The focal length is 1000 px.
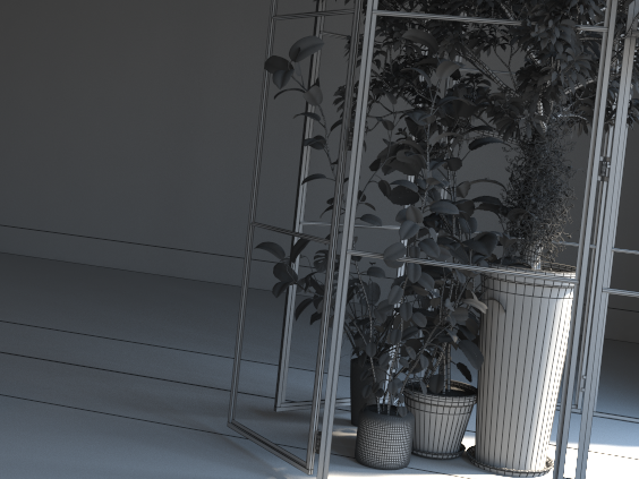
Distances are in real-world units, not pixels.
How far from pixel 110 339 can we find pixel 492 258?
3.66m

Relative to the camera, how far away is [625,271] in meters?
9.93

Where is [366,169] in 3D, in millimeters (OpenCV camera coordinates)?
(502, -749, 10665)

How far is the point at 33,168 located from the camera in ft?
38.9

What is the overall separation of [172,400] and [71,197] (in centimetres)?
605

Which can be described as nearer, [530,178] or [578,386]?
[530,178]

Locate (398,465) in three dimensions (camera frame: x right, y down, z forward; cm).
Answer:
(41, 116, 520)

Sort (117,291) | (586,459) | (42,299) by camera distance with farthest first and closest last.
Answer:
(117,291), (42,299), (586,459)

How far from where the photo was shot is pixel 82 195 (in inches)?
460

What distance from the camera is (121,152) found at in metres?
11.5

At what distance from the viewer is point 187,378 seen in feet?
22.1

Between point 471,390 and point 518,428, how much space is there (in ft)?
1.43

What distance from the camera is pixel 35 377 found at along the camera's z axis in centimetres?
642

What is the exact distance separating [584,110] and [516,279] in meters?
1.18

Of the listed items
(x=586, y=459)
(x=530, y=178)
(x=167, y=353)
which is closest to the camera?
(x=586, y=459)

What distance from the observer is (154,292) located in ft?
33.3

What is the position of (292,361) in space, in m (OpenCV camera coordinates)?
(-0.19, 0.91, 7.56)

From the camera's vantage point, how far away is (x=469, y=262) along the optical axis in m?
5.03

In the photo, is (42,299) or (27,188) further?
(27,188)

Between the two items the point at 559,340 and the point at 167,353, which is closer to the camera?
the point at 559,340

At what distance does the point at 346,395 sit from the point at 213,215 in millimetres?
4908

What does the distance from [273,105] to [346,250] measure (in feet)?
21.2

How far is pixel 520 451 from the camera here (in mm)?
5281
